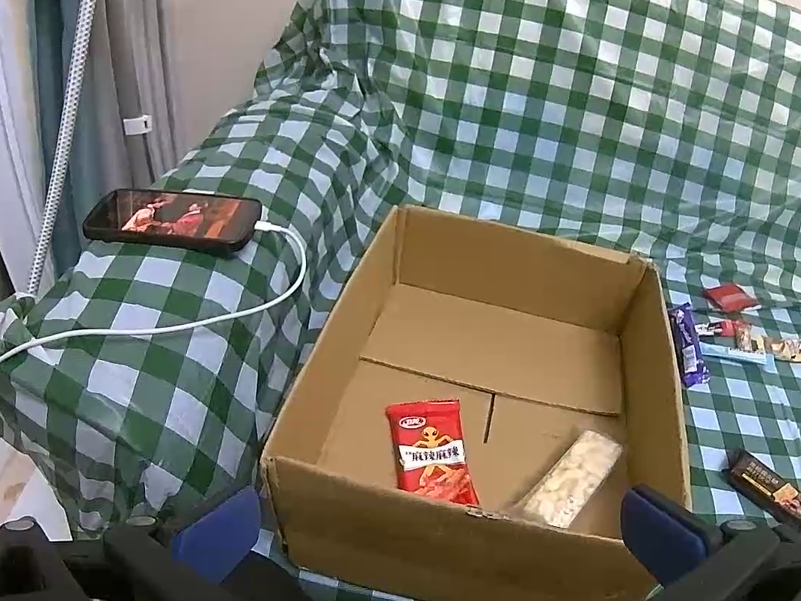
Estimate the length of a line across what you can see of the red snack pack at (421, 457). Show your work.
Physical span ≈ 5.8 cm
Edge pixels: (396, 462), (465, 449)
Apparent span = √((465 − 396)² + (462 − 449)²) = 70 px
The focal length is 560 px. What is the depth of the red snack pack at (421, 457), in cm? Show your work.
Distance from the camera = focal length × physical span / apparent span = 560 × 5.8 / 70 = 46.4 cm
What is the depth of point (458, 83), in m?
0.75
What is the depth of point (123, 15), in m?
0.63
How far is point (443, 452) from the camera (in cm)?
45.7
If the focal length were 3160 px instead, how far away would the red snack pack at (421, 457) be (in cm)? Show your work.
Distance from the camera = focal length × physical span / apparent span = 3160 × 5.8 / 70 = 261.8 cm
